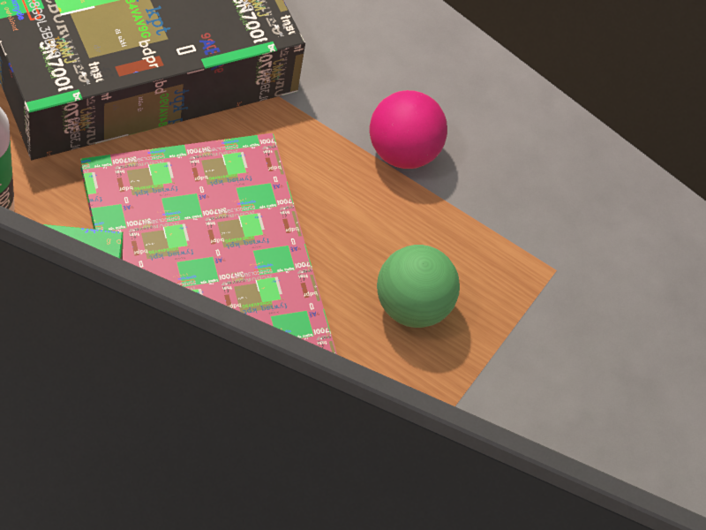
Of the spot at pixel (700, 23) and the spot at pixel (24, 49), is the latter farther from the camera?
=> no
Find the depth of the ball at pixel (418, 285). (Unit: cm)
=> The distance from the camera to the ball at pixel (418, 285) comes out to 114 centimeters.
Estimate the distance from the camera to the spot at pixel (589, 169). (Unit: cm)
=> From where the picture was taken, the spot at pixel (589, 169) is about 128 centimeters away.
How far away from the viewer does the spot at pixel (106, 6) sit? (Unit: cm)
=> The estimated depth of the spot at pixel (106, 6) from the camera is 123 centimeters.
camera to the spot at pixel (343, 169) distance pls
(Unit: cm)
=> The camera is separated from the spot at pixel (343, 169) by 125 centimeters.
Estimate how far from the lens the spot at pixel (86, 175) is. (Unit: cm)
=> In this image, the depth of the spot at pixel (86, 175) is roughly 120 centimeters.
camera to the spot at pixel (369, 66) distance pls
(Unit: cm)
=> Looking through the camera, the spot at pixel (369, 66) is about 130 centimeters away.
